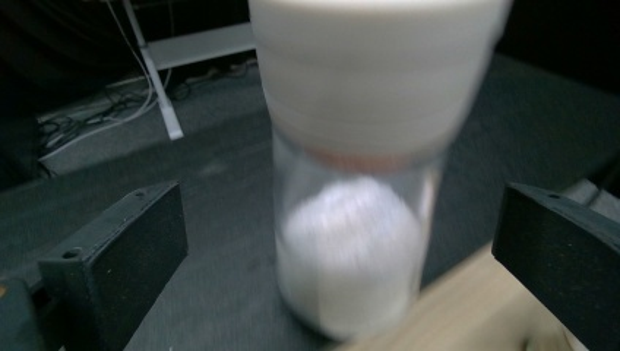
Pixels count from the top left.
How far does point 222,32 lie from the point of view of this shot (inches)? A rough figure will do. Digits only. 65
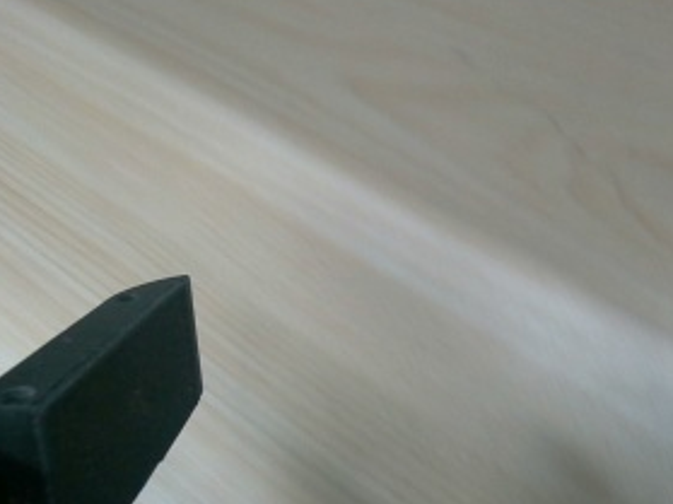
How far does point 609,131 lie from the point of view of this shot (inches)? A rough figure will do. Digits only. 8
